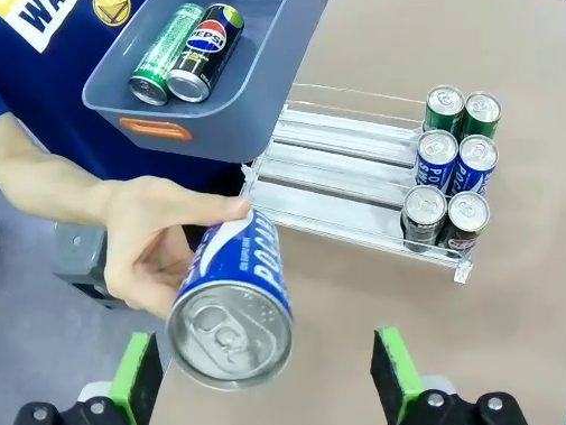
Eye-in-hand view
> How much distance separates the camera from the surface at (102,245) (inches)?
50.4 in
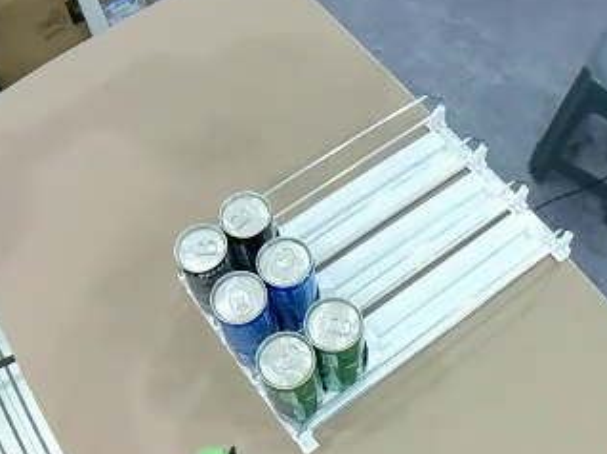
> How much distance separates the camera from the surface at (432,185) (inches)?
32.0 in
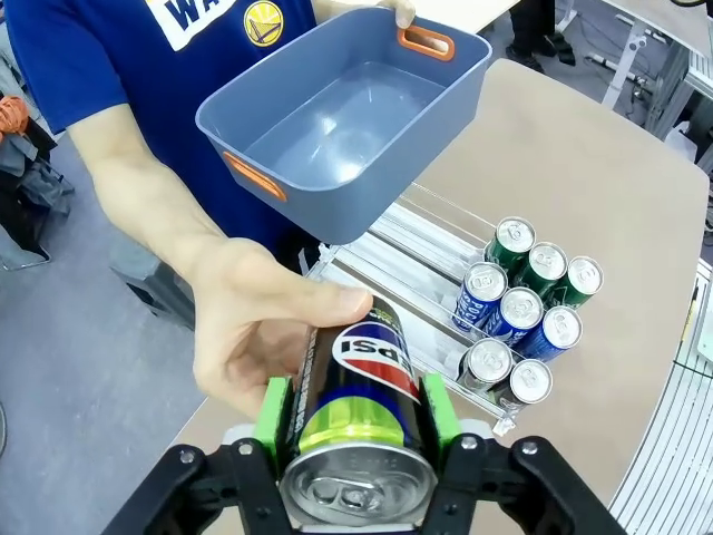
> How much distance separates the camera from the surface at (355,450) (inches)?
3.9 in
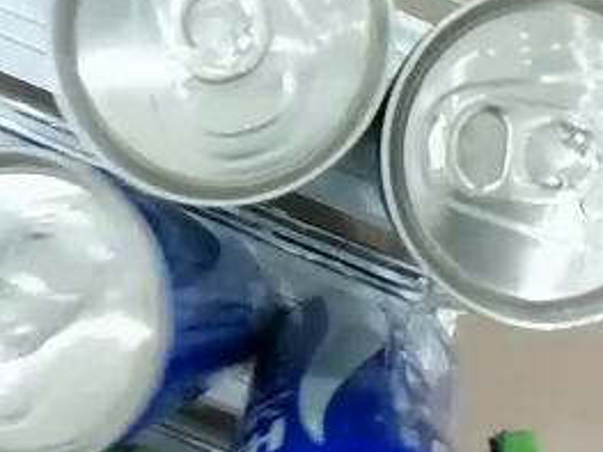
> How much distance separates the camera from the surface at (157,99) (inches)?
4.8 in
